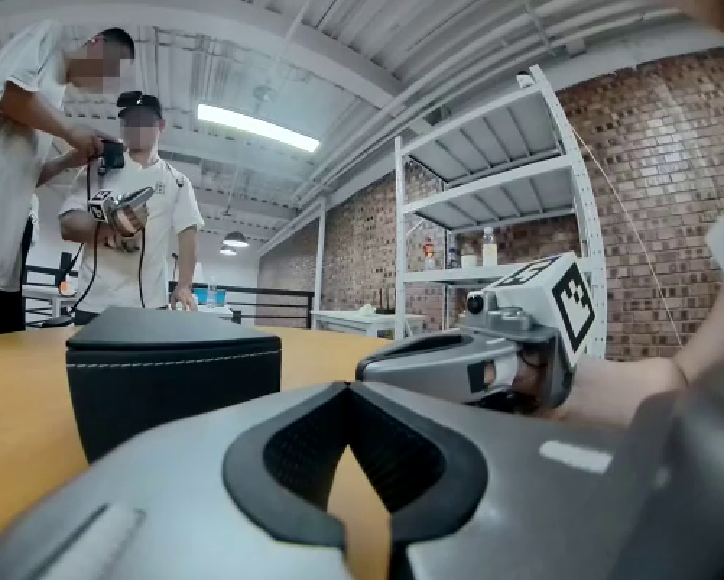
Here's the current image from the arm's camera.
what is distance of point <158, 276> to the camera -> approx. 70.0 centimetres
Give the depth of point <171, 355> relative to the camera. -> approx. 13.8 centimetres
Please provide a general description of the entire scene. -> The photo shows an indoor room with a brick wall, a white ceiling with exposed pipes, and a metal shelving unit. In the foreground, grey gripper devices and a black item with pale stitching are at a yellow-brown table. Two people in white shirts stand in the background on the left, near a handheld device bearing a black-and-white marker.
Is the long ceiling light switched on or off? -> The long ceiling light is switched on.
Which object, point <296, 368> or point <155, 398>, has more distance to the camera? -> point <296, 368>
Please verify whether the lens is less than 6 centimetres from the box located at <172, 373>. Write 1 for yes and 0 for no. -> 0
